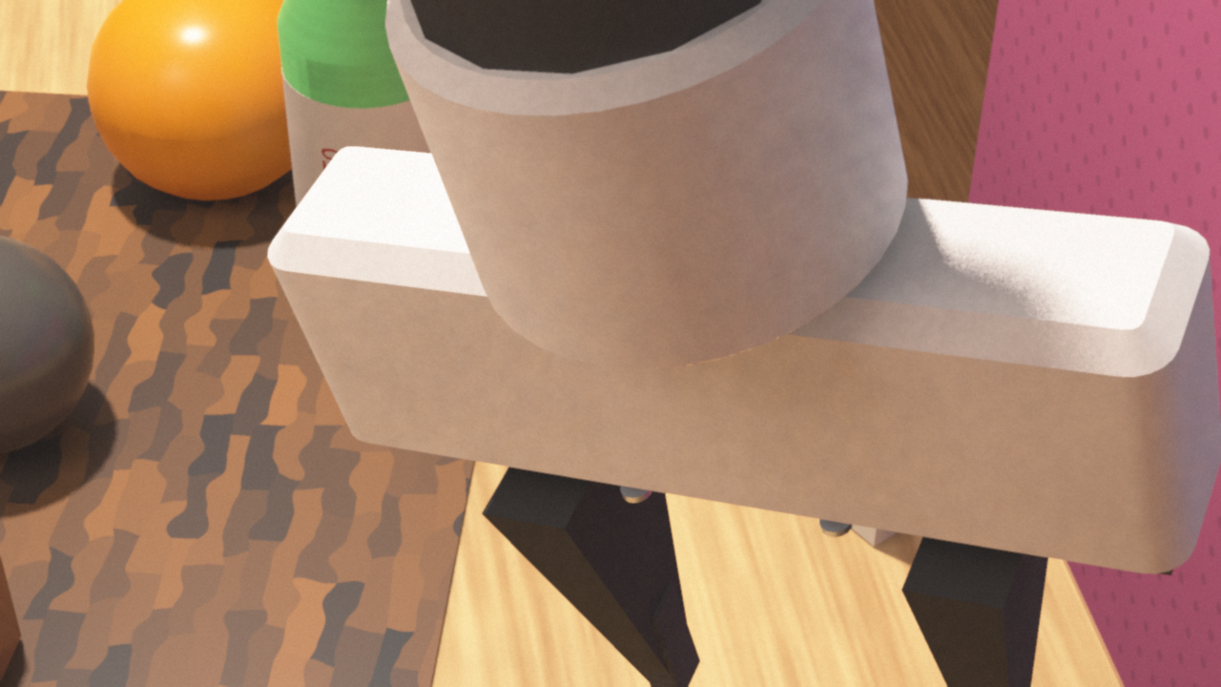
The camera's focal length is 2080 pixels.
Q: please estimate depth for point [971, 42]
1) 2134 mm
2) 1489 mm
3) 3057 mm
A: 1
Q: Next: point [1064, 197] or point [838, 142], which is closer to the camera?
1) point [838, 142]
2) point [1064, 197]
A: 1
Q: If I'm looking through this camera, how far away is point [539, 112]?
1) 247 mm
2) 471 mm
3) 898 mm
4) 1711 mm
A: 1
